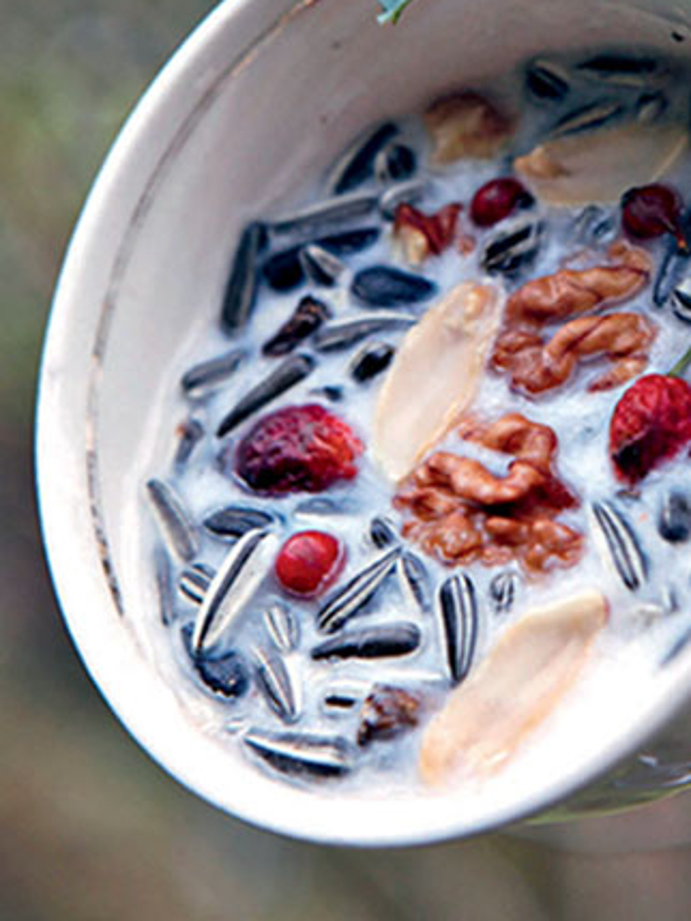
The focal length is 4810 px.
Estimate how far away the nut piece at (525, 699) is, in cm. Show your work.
Opposite edges: (597, 591), (433, 785)
Real size ≈ 2.6 cm
Size in pixels = √((597 − 433)² + (785 − 591)²) = 254 px
Depth = focal length × real size ÷ size in pixels = 4810 × 2.6 ÷ 254 = 49.2 cm
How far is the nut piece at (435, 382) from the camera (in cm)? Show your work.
Opposite edges: (486, 282), (391, 482)
Real size ≈ 2.4 cm
Size in pixels = √((486 − 391)² + (482 − 282)²) = 221 px
Depth = focal length × real size ÷ size in pixels = 4810 × 2.4 ÷ 221 = 52.2 cm
